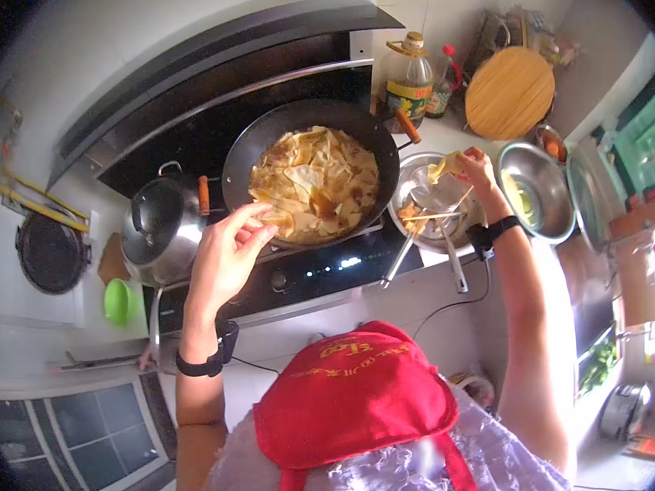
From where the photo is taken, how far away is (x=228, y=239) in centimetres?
27.1

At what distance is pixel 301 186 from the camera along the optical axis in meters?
0.613

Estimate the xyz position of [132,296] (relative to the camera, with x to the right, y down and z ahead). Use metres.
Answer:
(-0.609, 0.151, 0.603)

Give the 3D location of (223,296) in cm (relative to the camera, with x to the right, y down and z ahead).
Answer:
(-11.9, 5.6, 26.7)

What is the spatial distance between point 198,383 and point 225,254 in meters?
0.181

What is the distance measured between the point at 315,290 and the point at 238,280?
389 millimetres

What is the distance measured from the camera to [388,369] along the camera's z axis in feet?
0.955

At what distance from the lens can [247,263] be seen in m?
0.284

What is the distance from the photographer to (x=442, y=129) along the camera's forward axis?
84.7 centimetres

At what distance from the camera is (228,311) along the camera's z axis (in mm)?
645

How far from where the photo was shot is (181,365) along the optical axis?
26.2 centimetres

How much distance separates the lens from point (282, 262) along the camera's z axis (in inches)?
26.03

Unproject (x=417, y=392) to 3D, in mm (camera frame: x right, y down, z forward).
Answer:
(98, 159, 229)

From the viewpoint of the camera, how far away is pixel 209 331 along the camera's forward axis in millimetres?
272

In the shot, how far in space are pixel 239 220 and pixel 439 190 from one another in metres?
0.575

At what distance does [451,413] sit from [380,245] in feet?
1.691
